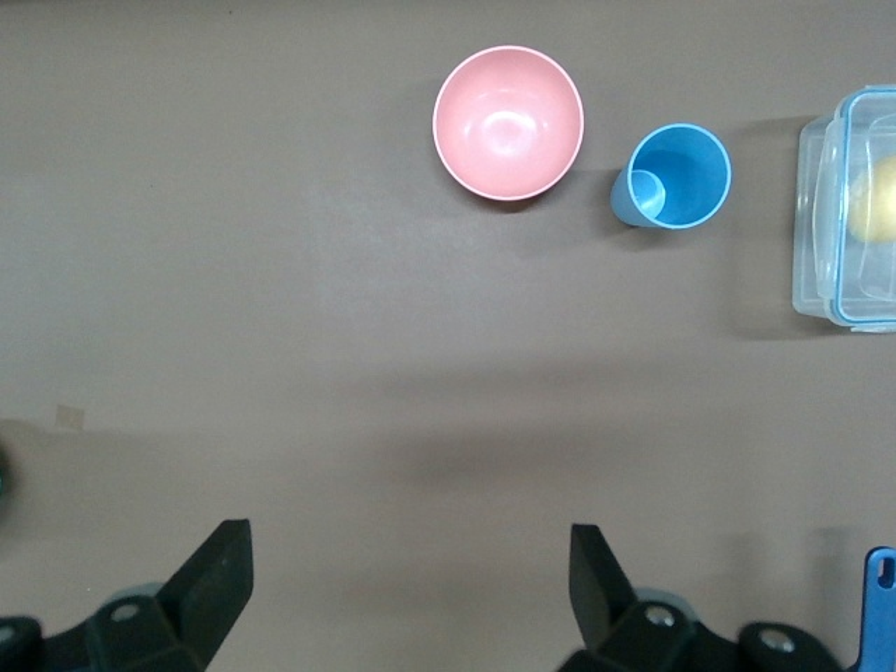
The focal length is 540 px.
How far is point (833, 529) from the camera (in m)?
0.567
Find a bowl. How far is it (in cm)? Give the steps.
Pixel: (508, 118)
Edge pixels: (508, 45), (508, 199)
Size in the image = 199 - 45 = 154 px
Actual size ≈ 13.5 cm
Distance = focal length * actual size / size in the image = 540 * 13.5 / 154 = 47.3 cm
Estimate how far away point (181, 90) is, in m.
0.542
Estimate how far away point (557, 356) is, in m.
0.557
